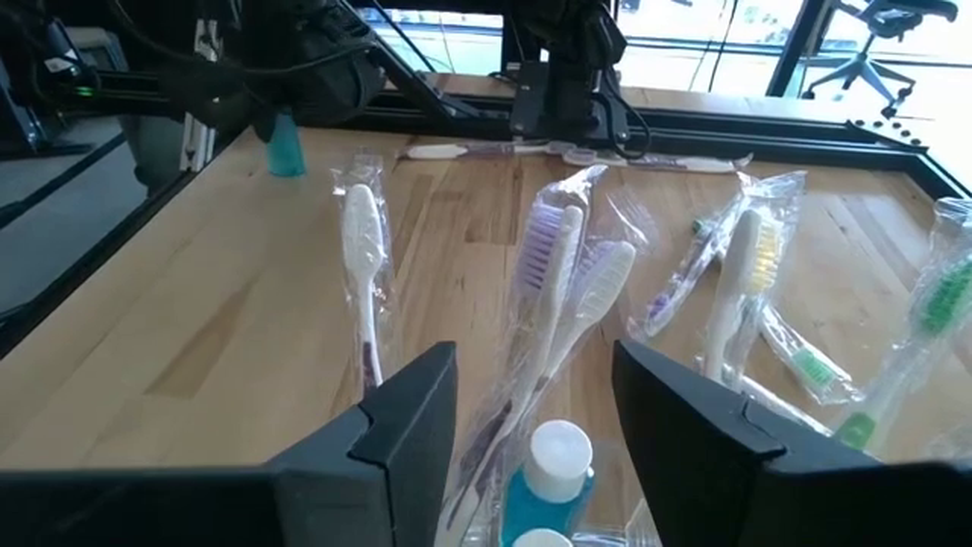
Along the approach direction, how far must the gripper still advance to reach the white cap near (562, 453)? A rough figure will do. Don't use digits.
four centimetres
Along the approach direction, how far must the gripper still advance to reach the green-accented brush near (943, 297)? A rough figure will do. Don't use digits.
five centimetres
alignment move for the white cap near (562, 453)? A rough figure will do. Don't use digits.
right: one centimetre, down: six centimetres
